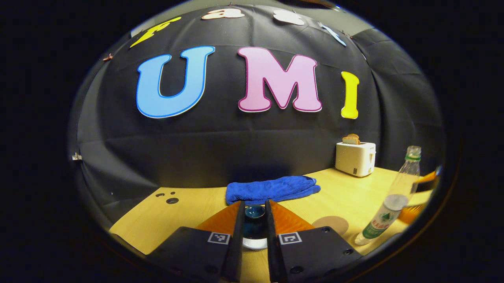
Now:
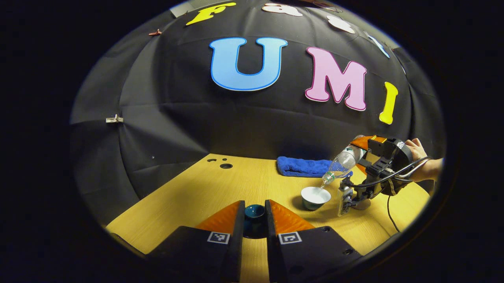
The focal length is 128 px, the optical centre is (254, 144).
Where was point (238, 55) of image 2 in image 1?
[161, 75]
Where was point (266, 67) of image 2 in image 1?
[189, 83]
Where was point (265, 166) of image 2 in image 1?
[214, 197]
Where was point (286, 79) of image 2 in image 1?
[214, 92]
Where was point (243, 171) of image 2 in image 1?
[188, 206]
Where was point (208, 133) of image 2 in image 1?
[149, 167]
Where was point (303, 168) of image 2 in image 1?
[256, 195]
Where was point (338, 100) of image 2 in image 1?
[283, 105]
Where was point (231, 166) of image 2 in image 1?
[178, 200]
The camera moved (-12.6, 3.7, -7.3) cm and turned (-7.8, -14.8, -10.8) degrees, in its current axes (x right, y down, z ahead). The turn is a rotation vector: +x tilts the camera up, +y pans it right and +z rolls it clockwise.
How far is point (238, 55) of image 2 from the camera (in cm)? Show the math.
In image 1: (161, 75)
Lens distortion: too large to triangulate
Depth ~ 39.4 cm
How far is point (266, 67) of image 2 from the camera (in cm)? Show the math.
In image 1: (189, 83)
Lens distortion: too large to triangulate
Depth ~ 41.9 cm
